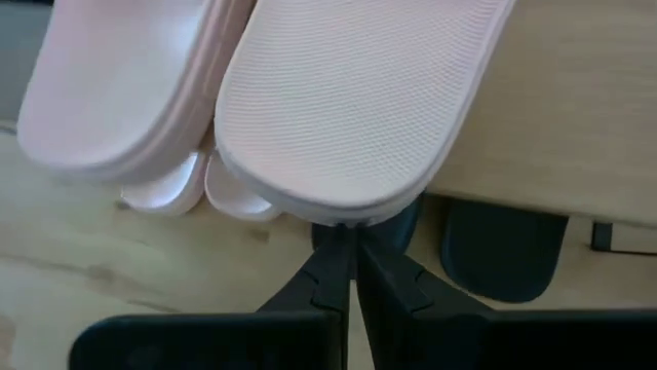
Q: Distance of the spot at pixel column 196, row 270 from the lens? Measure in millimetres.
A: Roughly 298 millimetres.
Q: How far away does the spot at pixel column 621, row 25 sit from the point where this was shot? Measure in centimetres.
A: That's 12.4 centimetres.
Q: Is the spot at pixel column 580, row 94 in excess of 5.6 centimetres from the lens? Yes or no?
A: yes
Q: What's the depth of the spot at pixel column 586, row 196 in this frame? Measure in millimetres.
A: Close to 117 millimetres.
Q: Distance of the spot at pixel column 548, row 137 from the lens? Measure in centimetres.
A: Roughly 12.4 centimetres.
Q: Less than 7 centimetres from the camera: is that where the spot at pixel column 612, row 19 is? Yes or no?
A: no
